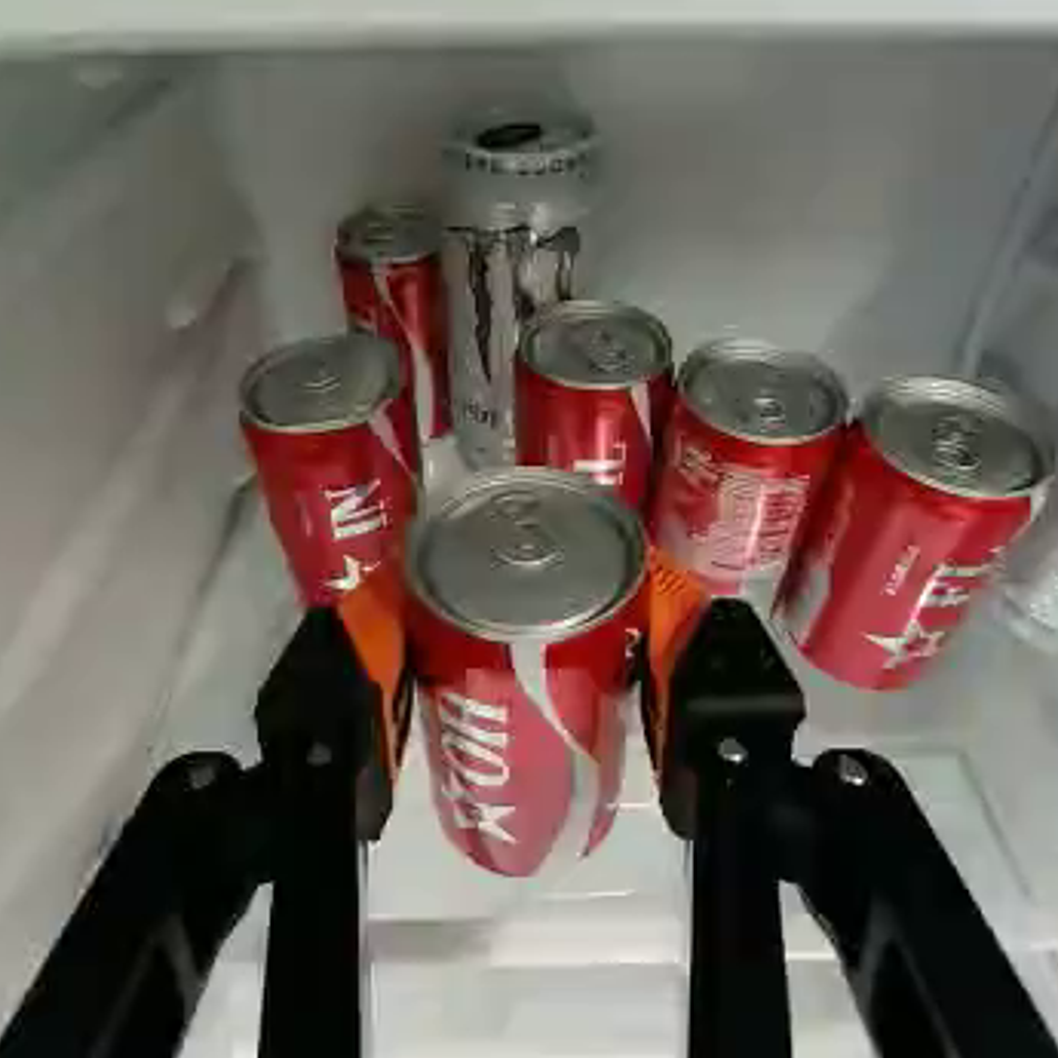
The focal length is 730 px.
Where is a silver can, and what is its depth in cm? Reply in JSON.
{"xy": [522, 170], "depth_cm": 26.1}
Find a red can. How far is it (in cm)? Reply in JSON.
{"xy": [943, 470], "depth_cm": 21.2}
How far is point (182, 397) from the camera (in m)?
0.279
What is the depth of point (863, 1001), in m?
0.107
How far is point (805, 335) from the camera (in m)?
0.395
